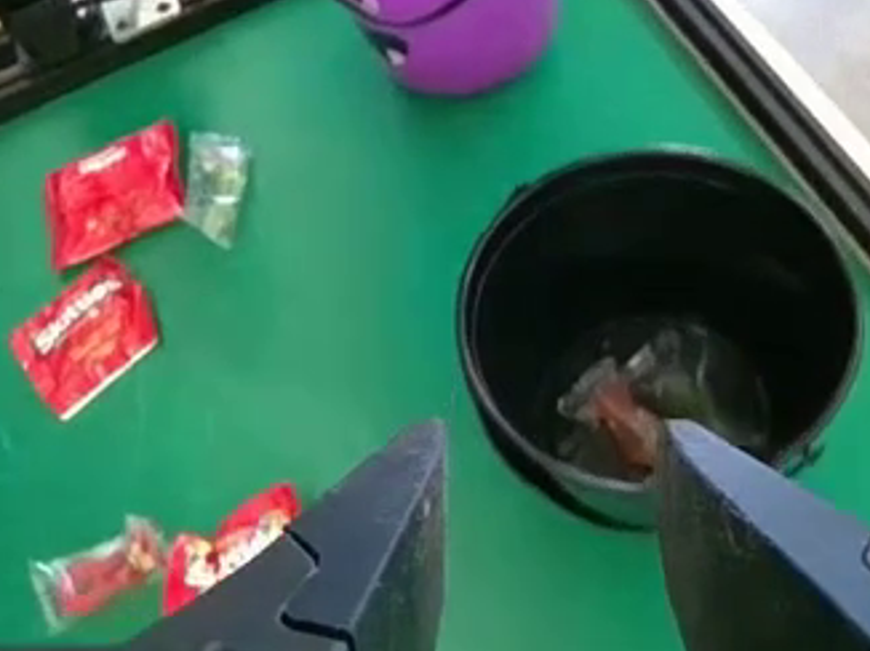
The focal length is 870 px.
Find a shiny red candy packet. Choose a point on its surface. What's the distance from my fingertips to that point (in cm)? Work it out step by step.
Where the fingertips would meet: pixel (574, 470), depth ~ 10.9 cm
Shiny red candy packet: pixel (116, 190), depth ~ 53.2 cm
Ahead = object depth - fingertip depth = 53.2 - 10.9 = 42.3 cm
Right of the fingertips ~ -23.9 cm
Down from the fingertips ~ -9.9 cm
Total distance = sqrt(ahead**2 + right**2 + down**2) = sqrt(42.3**2 + (-23.9)**2 + (-9.9)**2) = 49.6 cm
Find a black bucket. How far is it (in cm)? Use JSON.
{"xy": [649, 244], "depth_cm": 39.4}
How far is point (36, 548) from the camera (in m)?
0.440
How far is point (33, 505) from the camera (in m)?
0.452
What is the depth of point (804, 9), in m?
1.603
